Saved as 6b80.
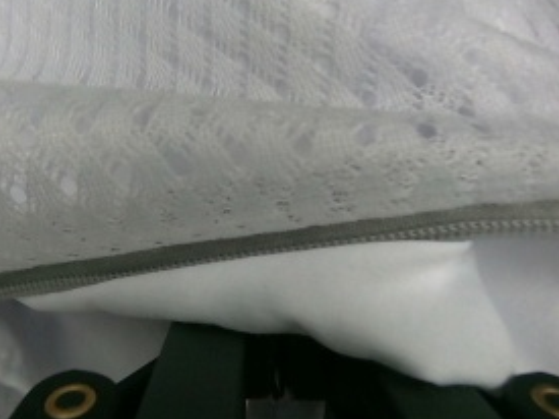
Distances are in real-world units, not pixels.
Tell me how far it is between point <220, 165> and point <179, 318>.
3.5 cm

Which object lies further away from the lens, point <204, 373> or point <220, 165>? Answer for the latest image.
point <220, 165>

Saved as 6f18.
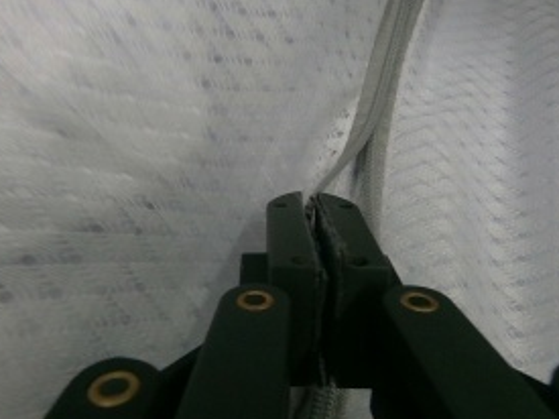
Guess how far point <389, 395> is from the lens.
6.8 cm

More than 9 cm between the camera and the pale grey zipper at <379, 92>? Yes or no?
yes

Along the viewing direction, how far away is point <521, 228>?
12.6 cm

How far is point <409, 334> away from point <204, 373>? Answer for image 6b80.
2.9 cm

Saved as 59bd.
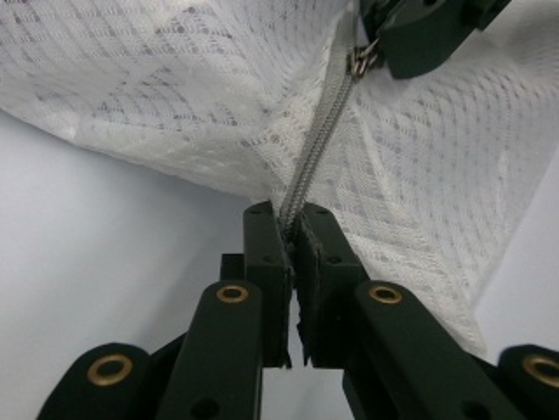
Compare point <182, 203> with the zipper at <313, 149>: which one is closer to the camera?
the zipper at <313, 149>

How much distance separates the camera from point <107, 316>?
12.7 cm

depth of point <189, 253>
14.1 cm

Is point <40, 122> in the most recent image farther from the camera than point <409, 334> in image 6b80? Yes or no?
yes

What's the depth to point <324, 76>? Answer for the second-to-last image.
13.4 cm

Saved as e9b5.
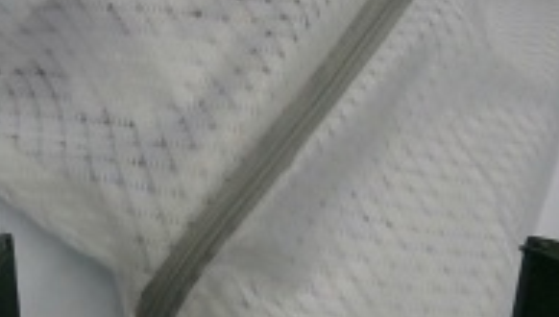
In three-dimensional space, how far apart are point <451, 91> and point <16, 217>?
16.0 cm

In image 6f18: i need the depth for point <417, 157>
12.1 cm

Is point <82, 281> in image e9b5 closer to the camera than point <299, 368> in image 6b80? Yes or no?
no

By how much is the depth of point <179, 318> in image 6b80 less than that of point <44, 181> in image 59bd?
7.4 cm

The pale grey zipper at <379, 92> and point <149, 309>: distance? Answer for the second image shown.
8.6 cm

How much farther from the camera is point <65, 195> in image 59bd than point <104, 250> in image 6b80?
5.7 cm

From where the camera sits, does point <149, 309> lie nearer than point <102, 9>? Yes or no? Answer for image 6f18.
yes

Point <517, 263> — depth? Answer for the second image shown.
12.1 cm

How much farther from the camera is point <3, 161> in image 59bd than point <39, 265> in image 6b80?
6.3 cm

